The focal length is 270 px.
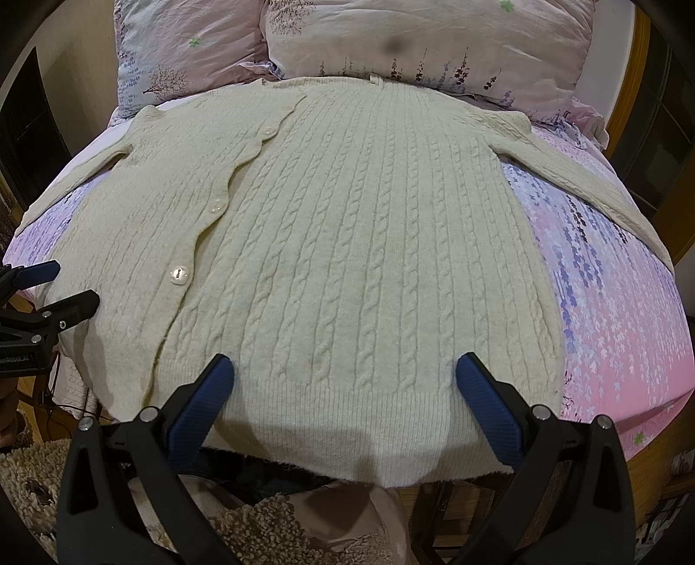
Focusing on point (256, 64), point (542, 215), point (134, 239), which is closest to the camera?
point (134, 239)

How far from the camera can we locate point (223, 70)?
1.109ft

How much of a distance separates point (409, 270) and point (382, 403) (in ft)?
0.21

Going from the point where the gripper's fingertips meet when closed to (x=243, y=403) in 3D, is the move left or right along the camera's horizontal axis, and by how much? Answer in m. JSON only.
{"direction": "left", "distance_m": 0.042}

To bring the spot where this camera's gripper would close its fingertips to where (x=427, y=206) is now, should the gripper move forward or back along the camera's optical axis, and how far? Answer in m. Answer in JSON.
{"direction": "forward", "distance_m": 0.028}

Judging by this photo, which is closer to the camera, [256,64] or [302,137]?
[302,137]

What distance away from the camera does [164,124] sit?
0.865 feet

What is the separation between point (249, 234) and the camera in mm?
141

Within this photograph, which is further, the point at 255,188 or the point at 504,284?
the point at 255,188

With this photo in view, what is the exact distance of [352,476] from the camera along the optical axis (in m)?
0.09

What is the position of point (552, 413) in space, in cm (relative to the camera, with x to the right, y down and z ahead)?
(6.4, 4.0, 5.7)

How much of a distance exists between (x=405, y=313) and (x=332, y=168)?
119mm

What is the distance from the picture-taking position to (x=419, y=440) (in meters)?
0.09

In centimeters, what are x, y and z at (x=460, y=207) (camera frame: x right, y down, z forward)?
(7.5, -5.0, 15.9)

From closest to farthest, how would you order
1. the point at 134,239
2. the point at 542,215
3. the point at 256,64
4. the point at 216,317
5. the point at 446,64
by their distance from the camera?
the point at 216,317 < the point at 134,239 < the point at 542,215 < the point at 446,64 < the point at 256,64

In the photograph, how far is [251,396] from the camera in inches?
3.76

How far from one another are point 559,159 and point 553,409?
13.63 inches

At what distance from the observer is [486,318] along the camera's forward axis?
11.5 cm

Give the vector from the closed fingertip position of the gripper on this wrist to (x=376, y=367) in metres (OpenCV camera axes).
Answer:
(0.011, -0.003, -0.026)

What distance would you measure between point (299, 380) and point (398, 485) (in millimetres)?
61

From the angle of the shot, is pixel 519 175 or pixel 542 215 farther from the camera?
pixel 519 175

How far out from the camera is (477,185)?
17.5cm

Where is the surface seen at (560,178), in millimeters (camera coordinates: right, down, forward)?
(245, -120, 214)

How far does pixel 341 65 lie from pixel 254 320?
0.41m

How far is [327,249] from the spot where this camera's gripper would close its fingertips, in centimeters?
5.5

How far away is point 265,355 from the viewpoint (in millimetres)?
104

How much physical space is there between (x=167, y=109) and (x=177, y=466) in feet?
1.83
